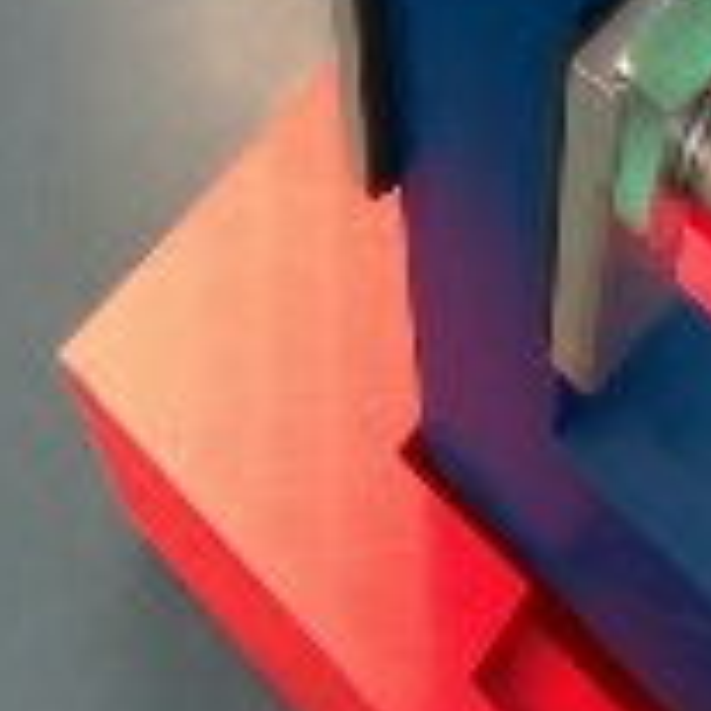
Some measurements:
Measured from the camera, the point at (493, 189) is 14 cm away.
Between the point at (251, 541) and the point at (3, 120), the one that comes first in depth is the point at (251, 541).
Relative to the camera, the point at (528, 493) sits at a depth of 18 cm.
From the viewpoint of this photo, the point at (465, 686) is 18 cm away.
Measured from the camera, the farther of the point at (666, 272) and the point at (541, 666) is the point at (541, 666).
